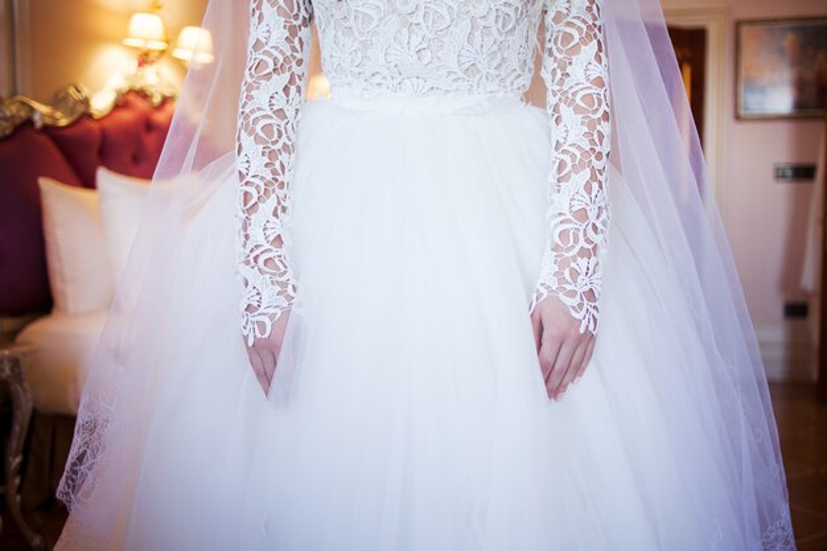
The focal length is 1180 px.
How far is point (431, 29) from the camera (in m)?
2.281
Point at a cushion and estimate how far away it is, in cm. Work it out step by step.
Pixel: (74, 249)
Endpoints: (62, 184), (86, 311)
Size in the image = √((86 - 62)² + (311 - 184)²) = 129 px
Actual size ≈ 46.0 cm
Depth = focal length × actual size / size in the image = 1180 × 46.0 / 129 = 420.8 cm
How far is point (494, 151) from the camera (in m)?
2.307
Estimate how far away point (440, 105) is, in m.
2.316
